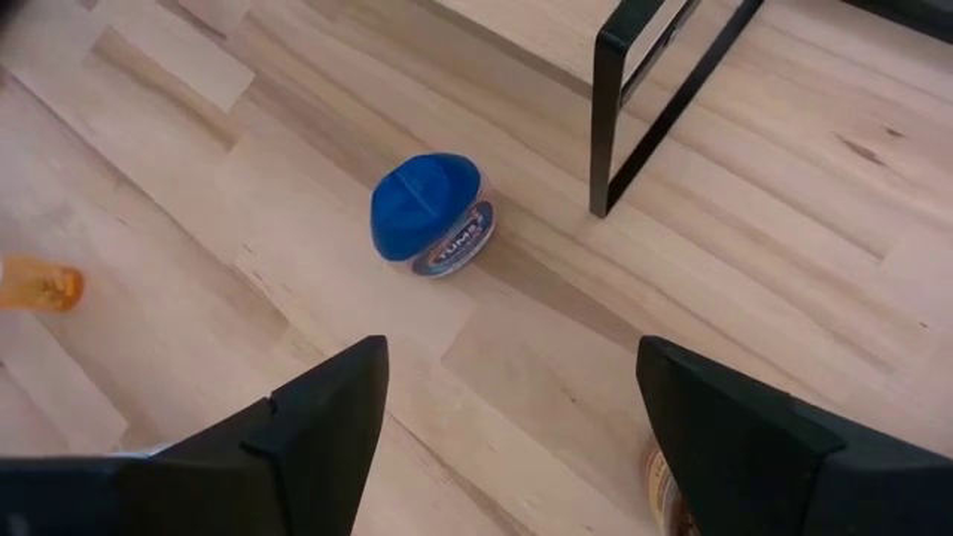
In a mirrored copy of the camera image, which side of the blue bottle seen at (x=432, y=207) would the yellow-capped amber bottle seen at (x=40, y=283) appear on: left or right?
Answer: right
Shifting the blue bottle seen at (x=432, y=207) which way, right or left in the camera view, would widen the horizontal gap between it and the yellow-capped amber bottle seen at (x=40, y=283)?
Answer: right
With depth measured from the camera, does `depth(the yellow-capped amber bottle seen at (x=40, y=283)) < depth(the blue bottle seen at (x=432, y=207))` hold?
Answer: no
